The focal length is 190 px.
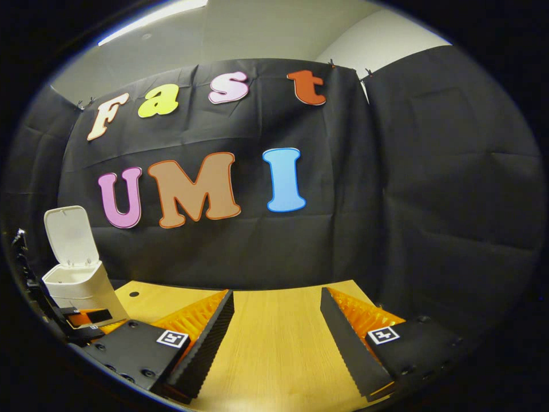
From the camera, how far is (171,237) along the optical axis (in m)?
0.715

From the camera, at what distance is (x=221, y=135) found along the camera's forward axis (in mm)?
729

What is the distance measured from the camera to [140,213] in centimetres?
68.7

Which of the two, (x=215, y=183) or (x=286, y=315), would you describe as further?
(x=215, y=183)

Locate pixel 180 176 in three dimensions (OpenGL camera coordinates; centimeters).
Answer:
(-38.7, 14.8, -70.7)

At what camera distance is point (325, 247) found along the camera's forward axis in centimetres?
78.0

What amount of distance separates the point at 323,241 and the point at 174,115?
96.1 cm

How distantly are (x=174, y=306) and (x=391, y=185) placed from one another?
1109 millimetres

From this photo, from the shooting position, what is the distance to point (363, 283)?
31.51 inches

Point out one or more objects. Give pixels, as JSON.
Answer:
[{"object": "bin", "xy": [81, 289]}]

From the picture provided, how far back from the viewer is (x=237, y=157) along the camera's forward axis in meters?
0.742

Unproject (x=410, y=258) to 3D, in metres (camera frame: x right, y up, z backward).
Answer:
(0.612, -0.244, -0.651)

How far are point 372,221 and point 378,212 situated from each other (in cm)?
6.5

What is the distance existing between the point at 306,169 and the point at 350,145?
27.4cm

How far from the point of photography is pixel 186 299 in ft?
1.987

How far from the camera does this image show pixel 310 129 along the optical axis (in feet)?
2.601
